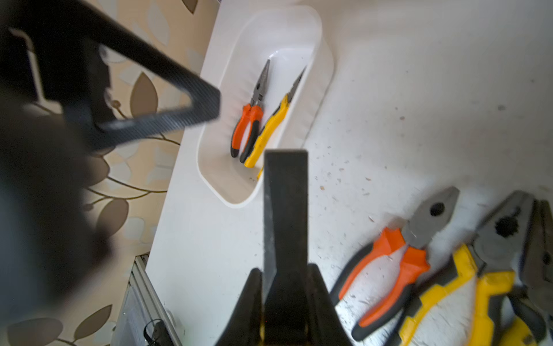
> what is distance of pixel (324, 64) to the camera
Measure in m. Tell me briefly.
Pixel (324, 64) sits 0.231 m from the camera.
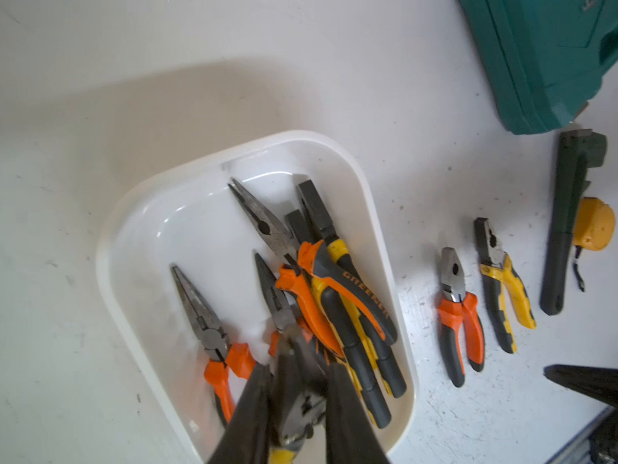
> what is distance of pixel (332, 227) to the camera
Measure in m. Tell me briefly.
Pixel (332, 227) sits 0.211 m from the camera.
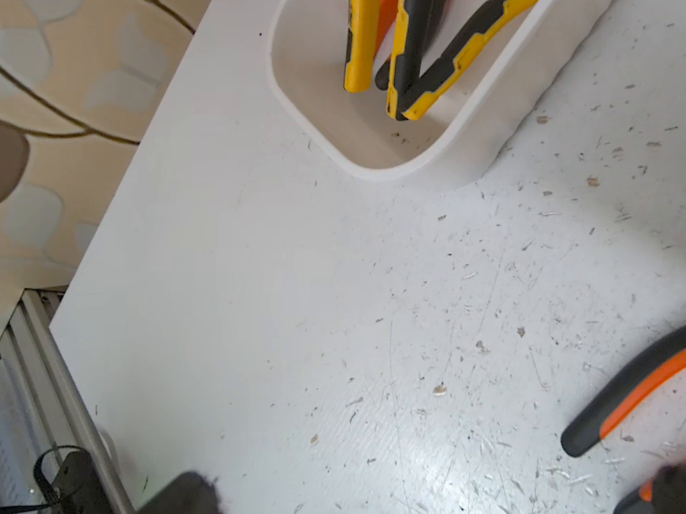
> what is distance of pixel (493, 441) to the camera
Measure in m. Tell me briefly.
Pixel (493, 441) sits 0.228 m from the camera.
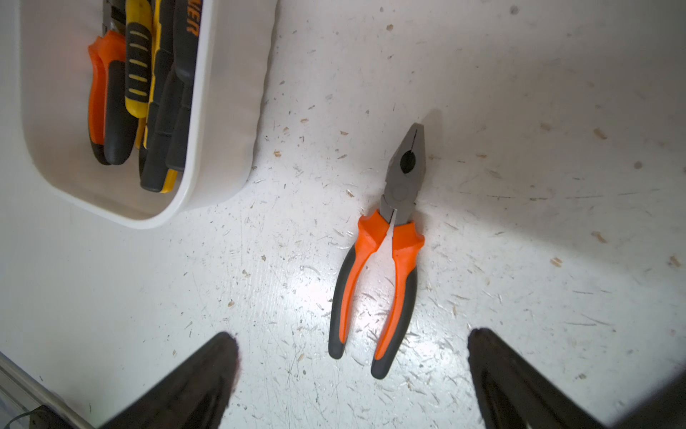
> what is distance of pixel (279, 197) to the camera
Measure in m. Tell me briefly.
Pixel (279, 197) sits 0.188 m from the camera.
